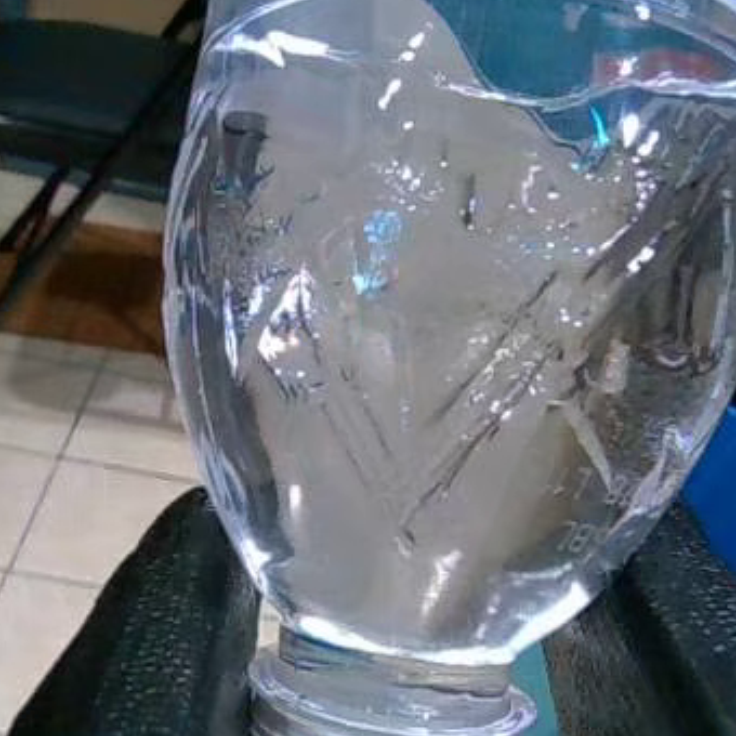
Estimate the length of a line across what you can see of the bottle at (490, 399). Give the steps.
True span ≈ 4.8 cm
Edges: (173, 355), (711, 430)
Span in pixels = √((711 − 173)² + (430 − 355)²) = 543 px
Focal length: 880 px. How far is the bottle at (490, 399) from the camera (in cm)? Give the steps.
Depth = focal length × true span ÷ span in pixels = 880 × 4.8 ÷ 543 = 7.8 cm
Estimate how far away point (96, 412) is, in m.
1.203
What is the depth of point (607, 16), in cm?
7.1
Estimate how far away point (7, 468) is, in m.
1.091
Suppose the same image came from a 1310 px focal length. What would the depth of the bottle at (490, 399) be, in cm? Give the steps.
Depth = focal length × true span ÷ span in pixels = 1310 × 4.8 ÷ 543 = 11.6 cm
